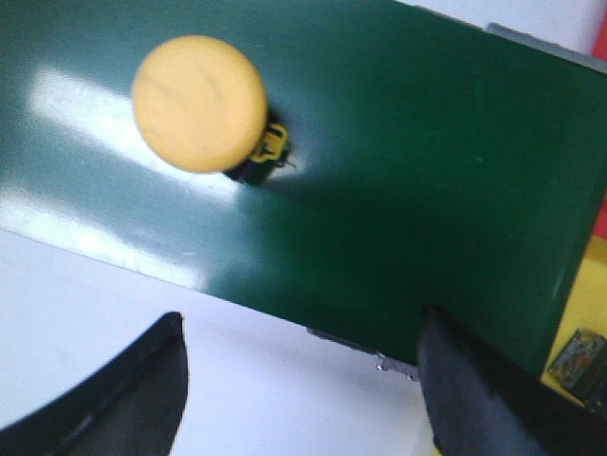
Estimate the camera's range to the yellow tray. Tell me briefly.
28.3 centimeters or so.
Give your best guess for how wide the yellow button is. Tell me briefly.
Around 4.0 centimeters, I'd say.
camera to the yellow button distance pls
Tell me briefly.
Approximately 14.0 centimeters.
